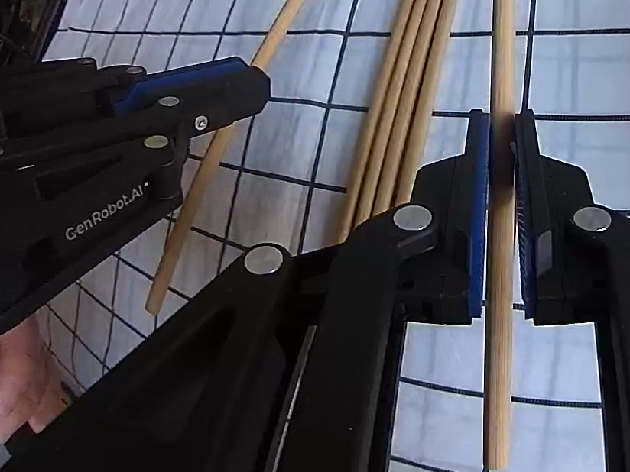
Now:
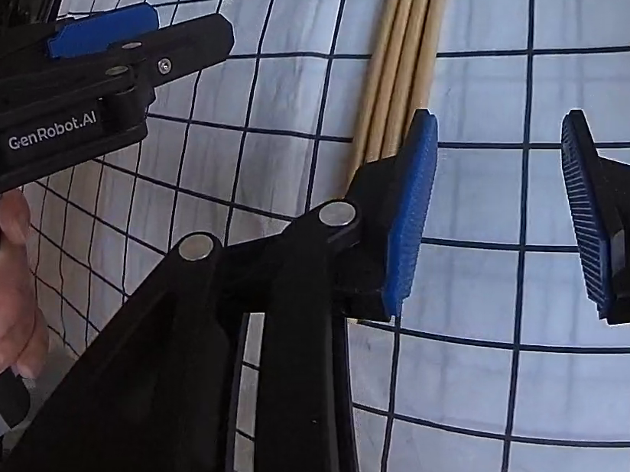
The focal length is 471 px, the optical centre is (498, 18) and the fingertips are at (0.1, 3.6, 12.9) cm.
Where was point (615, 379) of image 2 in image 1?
[591, 432]
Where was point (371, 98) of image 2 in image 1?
[366, 150]
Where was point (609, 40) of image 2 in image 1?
[603, 109]
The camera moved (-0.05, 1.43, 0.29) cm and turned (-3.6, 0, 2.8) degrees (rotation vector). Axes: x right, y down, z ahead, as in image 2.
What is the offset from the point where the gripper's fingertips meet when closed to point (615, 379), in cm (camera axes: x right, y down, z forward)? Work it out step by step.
Match in image 1: (591, 432)
Lens distortion: too large to triangulate
Depth ≈ 12.6 cm
Right of the camera ≈ 4.2 cm
Down from the camera ≈ 12.7 cm
Offset = (right, down, depth) - fingertips = (4.2, 12.7, 12.6) - (0.1, 3.6, 12.9) = (4.1, 9.1, -0.3) cm
Between the fingers? no
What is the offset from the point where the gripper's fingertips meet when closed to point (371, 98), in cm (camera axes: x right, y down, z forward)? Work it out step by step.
Match in image 1: (366, 150)
Lens distortion: too large to triangulate
Depth ≈ 19.2 cm
Right of the camera ≈ -5.3 cm
Down from the camera ≈ 3.4 cm
Offset = (right, down, depth) - fingertips = (-5.3, 3.4, 19.2) - (0.1, 3.6, 12.9) = (-5.4, -0.2, 6.3) cm
Between the fingers? no
